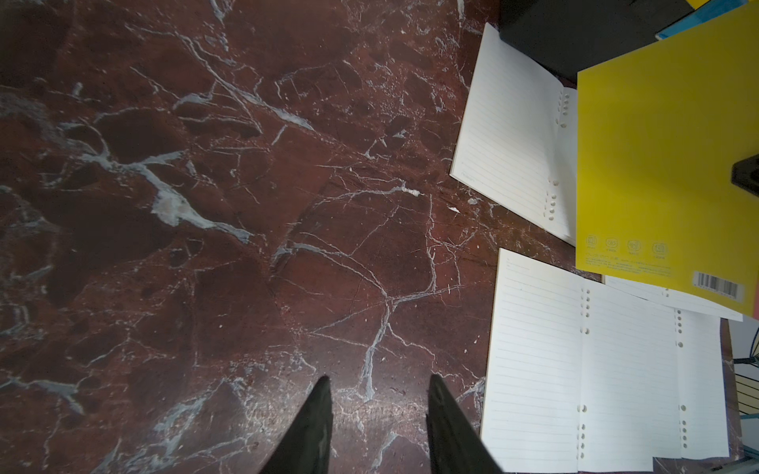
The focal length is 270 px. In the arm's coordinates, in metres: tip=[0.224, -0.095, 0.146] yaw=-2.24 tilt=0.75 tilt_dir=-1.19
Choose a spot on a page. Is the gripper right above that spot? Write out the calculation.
Page: at (531, 427)
Where the gripper would land: (309, 327)
Error right in the image ~ 0.238 m
Error up in the image ~ -0.113 m
Image right, in the arm's axes = (cos(yaw), sin(yaw)) = (cos(-2.24), sin(-2.24)) = (-0.620, -0.784)
Image up, in the arm's axes = (-sin(yaw), cos(yaw)) = (0.784, -0.620)
Move = error right * image right + error up * image up = 0.238 * (-0.620, -0.784) + (-0.113) * (0.784, -0.620) = (-0.236, -0.117) m
Goal = tip + move = (0.224, -0.095) + (-0.236, -0.117) = (-0.012, -0.212) m
Length of the move = sqrt((-0.236)**2 + (-0.117)**2) = 0.263 m
Lined up (within 0.02 m)? 0.263 >= 0.02, so no
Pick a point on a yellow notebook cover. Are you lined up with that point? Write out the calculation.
Yellow notebook cover: at (668, 102)
Where the gripper would land: (309, 327)
Error right in the image ~ 0.299 m
Error up in the image ~ 0.187 m
Image right, in the arm's axes = (cos(yaw), sin(yaw)) = (cos(-2.24), sin(-2.24)) = (-0.620, -0.784)
Image up, in the arm's axes = (-sin(yaw), cos(yaw)) = (0.784, -0.620)
Move = error right * image right + error up * image up = 0.299 * (-0.620, -0.784) + 0.187 * (0.784, -0.620) = (-0.039, -0.350) m
Goal = tip + move = (0.224, -0.095) + (-0.039, -0.350) = (0.185, -0.445) m
Length of the move = sqrt((-0.039)**2 + (-0.350)**2) = 0.352 m
Lined up (within 0.02 m)? 0.352 >= 0.02, so no
